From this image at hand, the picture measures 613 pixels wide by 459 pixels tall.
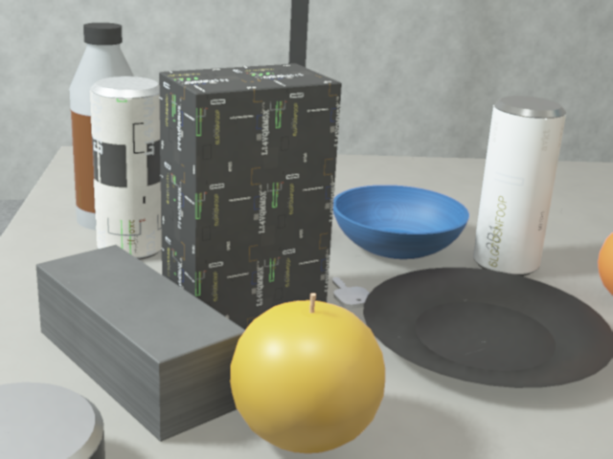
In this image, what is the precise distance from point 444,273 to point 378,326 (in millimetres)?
104

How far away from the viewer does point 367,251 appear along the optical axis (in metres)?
0.69

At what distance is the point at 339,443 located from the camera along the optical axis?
1.415ft

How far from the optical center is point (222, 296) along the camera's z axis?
1.802ft

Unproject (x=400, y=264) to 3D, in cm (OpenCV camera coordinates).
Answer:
(7.5, 2.8, 68.2)

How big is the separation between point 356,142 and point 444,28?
18.05 inches

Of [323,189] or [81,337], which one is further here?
[323,189]

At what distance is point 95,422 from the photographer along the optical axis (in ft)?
1.34

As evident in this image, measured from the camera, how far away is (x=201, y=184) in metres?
0.51

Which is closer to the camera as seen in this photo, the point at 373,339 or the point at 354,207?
the point at 373,339

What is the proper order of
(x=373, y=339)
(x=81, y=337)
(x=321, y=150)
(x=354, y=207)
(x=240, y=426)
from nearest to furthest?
(x=373, y=339) < (x=240, y=426) < (x=81, y=337) < (x=321, y=150) < (x=354, y=207)

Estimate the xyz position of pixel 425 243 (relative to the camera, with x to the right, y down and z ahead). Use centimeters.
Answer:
(9.2, 1.1, 65.6)

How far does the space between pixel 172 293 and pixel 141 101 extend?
0.17 meters

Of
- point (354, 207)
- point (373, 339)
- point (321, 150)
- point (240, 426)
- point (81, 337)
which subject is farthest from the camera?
point (354, 207)

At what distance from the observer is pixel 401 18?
2.67 m

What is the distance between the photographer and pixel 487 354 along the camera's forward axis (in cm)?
54.9

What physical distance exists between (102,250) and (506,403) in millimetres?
272

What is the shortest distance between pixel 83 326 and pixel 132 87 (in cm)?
20.1

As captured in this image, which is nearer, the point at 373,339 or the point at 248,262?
the point at 373,339

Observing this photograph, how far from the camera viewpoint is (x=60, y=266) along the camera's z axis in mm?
533

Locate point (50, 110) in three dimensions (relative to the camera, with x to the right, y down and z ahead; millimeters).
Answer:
(-753, -350, 2511)

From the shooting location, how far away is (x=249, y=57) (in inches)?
102.35

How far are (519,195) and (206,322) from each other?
28.2cm
